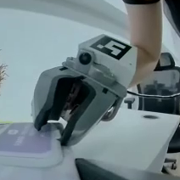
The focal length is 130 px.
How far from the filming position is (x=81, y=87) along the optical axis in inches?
7.28

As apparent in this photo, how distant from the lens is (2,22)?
518 mm

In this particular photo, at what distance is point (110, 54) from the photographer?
20.1 cm

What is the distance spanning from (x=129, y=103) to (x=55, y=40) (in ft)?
2.935

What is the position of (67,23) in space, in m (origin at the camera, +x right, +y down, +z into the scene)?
(-0.121, -0.462, 0.861)

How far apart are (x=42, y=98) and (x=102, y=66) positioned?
0.353 ft

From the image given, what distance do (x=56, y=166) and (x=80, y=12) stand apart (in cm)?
109.8

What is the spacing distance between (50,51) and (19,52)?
8.10 inches

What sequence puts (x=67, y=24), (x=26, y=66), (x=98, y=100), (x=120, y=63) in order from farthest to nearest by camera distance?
(x=67, y=24), (x=26, y=66), (x=120, y=63), (x=98, y=100)

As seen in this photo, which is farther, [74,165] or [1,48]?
[1,48]

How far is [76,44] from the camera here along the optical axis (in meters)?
0.917

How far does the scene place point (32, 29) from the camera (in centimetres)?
65.6

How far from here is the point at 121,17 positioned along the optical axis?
130.0 centimetres

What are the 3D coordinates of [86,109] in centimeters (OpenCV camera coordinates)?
(-0.3, 1.9, 13.5)

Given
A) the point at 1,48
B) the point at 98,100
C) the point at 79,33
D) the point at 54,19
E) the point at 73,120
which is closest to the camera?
the point at 73,120

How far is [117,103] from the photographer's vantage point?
20.5 cm

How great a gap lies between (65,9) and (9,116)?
814 millimetres

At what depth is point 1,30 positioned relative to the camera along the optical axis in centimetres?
51.2

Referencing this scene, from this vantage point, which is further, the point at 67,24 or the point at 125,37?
the point at 125,37

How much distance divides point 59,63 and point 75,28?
314mm

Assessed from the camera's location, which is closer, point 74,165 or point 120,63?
point 74,165

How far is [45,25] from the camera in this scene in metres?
0.723

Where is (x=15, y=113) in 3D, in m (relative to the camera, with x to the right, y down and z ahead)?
(-0.370, 0.125, 0.580)
